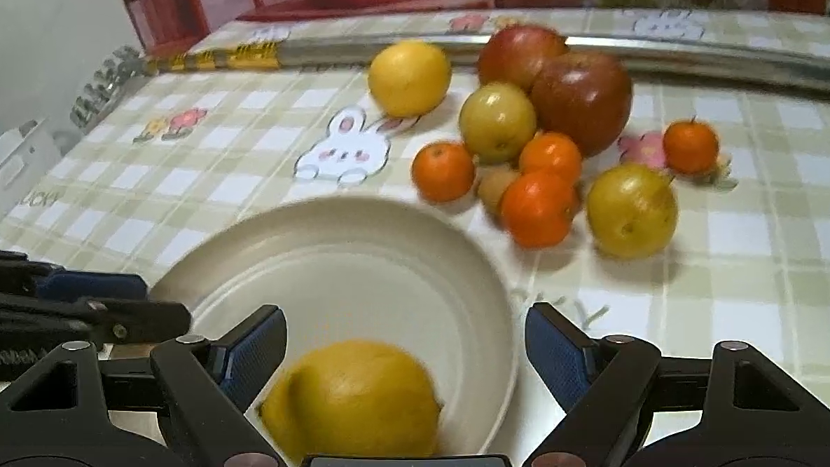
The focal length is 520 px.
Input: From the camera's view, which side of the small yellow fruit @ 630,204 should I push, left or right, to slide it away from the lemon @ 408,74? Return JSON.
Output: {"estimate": "left"}
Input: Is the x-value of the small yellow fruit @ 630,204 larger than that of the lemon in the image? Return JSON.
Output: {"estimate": "yes"}
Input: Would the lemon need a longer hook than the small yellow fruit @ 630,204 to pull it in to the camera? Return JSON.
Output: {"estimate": "yes"}
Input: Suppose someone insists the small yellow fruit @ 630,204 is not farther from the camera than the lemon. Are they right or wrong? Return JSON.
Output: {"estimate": "right"}
